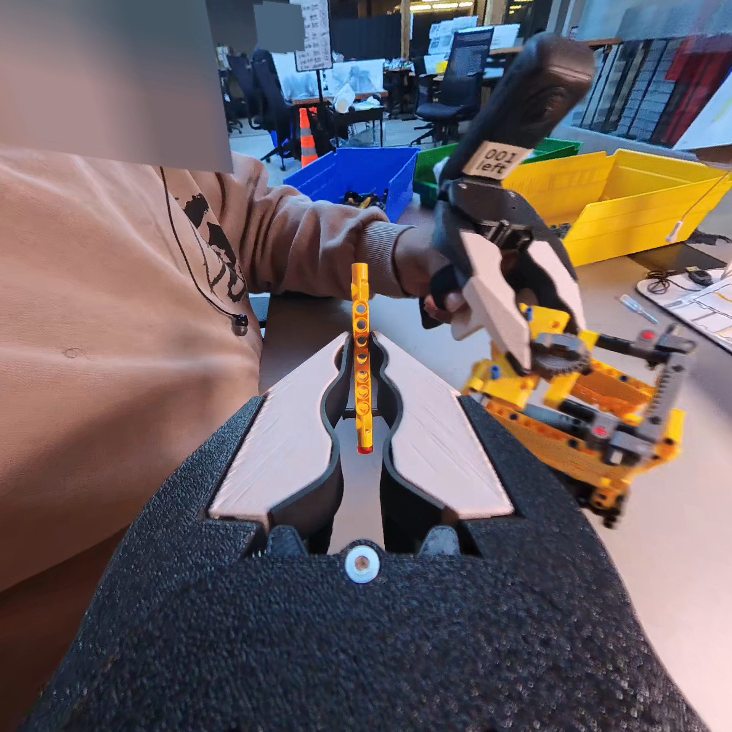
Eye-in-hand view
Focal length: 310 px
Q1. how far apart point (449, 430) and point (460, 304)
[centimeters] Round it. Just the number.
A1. 16

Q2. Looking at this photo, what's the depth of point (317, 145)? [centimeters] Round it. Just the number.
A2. 256

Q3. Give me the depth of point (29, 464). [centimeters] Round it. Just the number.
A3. 14

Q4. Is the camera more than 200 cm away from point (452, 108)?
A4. yes

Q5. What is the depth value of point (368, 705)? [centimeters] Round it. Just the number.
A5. 4

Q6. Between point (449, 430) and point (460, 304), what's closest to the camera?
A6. point (449, 430)

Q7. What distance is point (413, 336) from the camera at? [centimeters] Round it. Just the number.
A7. 39

